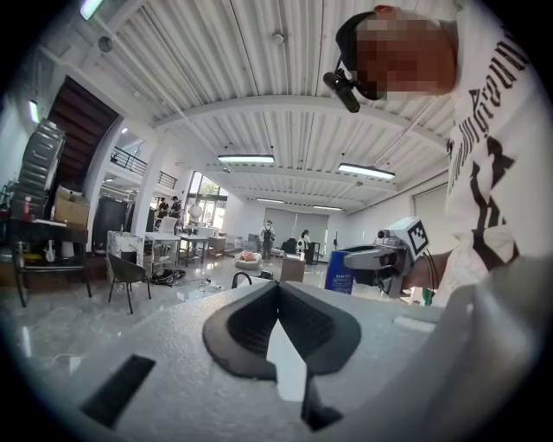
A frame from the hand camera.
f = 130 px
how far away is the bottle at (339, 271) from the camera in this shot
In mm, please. 216 mm
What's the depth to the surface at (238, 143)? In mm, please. 2475 mm
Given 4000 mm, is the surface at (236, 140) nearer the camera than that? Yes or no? Yes
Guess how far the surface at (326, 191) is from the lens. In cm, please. 443.7 cm
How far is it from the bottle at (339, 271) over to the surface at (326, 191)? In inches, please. 183.3 in
